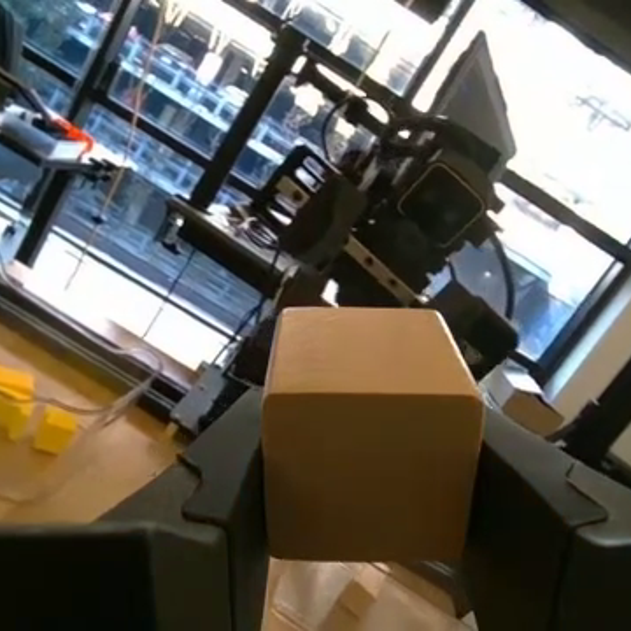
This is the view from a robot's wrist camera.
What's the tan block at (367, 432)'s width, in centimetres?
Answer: Around 3.1 centimetres across.
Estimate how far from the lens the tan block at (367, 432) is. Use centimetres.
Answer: I'd say 8.0 centimetres.
